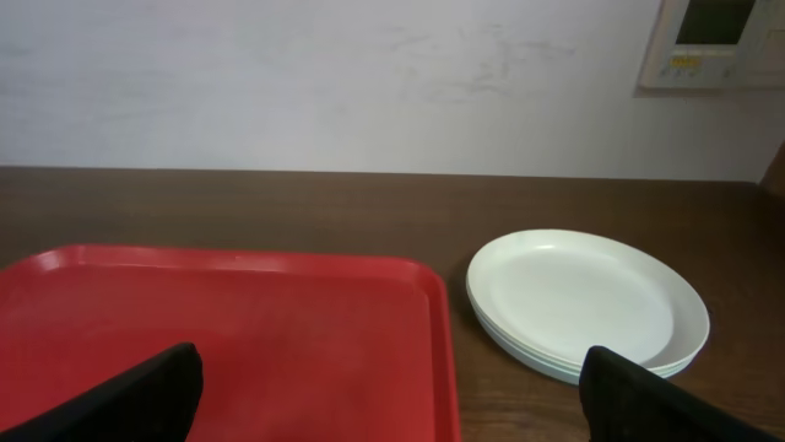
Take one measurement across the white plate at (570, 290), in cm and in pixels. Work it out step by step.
Actual size: about 18.9 cm
Opposite edges: (468, 290), (705, 311)
Size in pixels = sqrt((705 - 468)^2 + (311 - 290)^2) = 238 px
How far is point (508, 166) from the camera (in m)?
0.622
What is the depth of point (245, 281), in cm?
38.4
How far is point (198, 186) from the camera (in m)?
0.574
